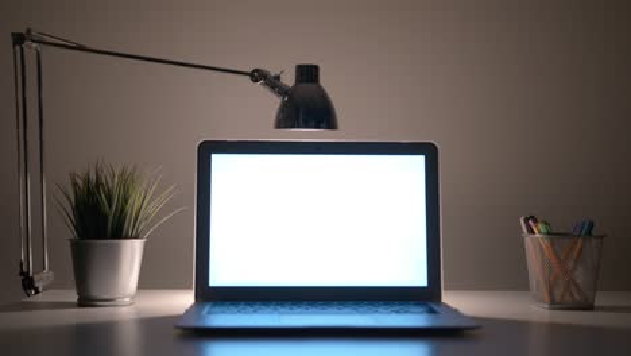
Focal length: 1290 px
1. How long is the screen bezel physically, in meters? Round it.
0.3 metres
2. Is the width of the white ceramic pot above 0.07 metres?
yes
3. From the camera, how far is the desk lamp, in meters? Round it.
1.7 metres
4. the wire mesh pencil holder how wide
Give it in meters. Round it.
0.1 metres
5. width of the laptop, in meters? Round it.
0.3 metres
6. Could you tell me whether the desk lamp would fit into a gap 0.2 metres wide?
no
